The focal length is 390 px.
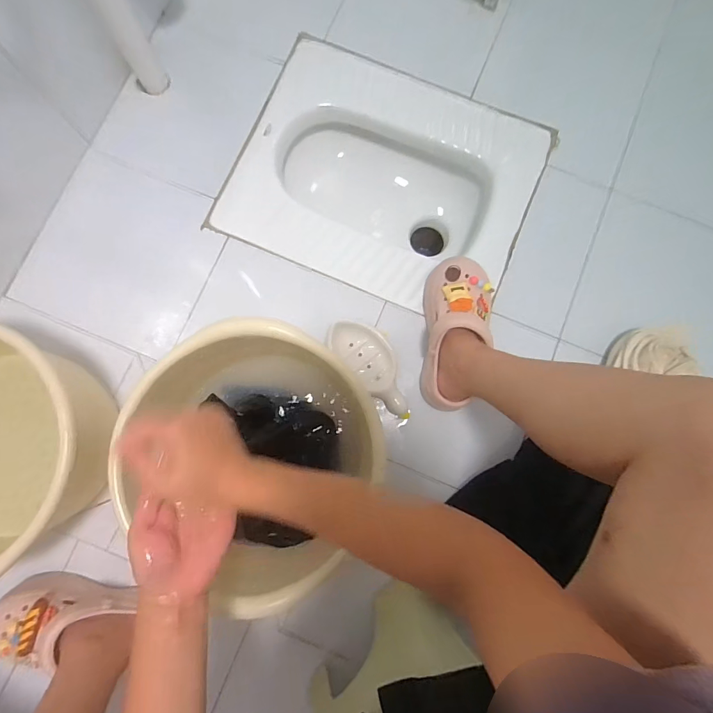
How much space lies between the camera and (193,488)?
1.059 feet

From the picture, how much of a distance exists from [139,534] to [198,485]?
6.9 cm

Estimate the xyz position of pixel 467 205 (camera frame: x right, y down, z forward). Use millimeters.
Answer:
(226, -309, 802)

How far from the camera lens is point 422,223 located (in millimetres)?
857

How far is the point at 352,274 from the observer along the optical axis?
2.266 feet

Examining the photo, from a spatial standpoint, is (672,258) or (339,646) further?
(672,258)

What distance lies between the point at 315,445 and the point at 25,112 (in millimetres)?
681

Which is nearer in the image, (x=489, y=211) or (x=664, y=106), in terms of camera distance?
(x=489, y=211)

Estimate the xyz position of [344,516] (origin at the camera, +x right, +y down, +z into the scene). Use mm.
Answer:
(-10, 131, 323)

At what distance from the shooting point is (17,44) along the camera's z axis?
1.817ft

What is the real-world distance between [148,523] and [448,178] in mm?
765

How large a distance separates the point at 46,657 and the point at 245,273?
1.998ft

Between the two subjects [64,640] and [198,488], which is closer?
[198,488]

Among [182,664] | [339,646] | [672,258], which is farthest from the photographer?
[672,258]

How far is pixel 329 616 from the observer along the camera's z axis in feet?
2.090

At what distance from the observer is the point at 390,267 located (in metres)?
0.695

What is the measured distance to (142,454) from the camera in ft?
1.064

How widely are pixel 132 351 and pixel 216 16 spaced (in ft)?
2.225

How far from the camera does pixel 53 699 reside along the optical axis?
1.462 feet

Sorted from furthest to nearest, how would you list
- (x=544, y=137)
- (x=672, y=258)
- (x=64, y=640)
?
(x=672, y=258), (x=544, y=137), (x=64, y=640)

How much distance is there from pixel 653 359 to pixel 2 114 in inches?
41.31

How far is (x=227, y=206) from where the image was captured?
71.0 cm

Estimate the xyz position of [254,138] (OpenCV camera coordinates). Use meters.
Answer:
(-0.190, -0.405, 0.731)
